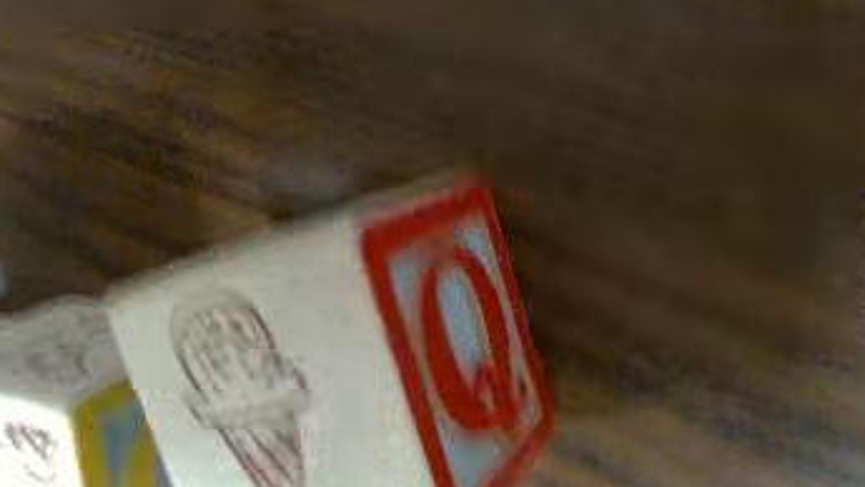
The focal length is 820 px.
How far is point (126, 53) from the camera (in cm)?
10.9
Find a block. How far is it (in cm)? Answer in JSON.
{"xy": [332, 357], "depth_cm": 7.0}
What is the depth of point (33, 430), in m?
0.09
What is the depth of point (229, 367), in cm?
7.4
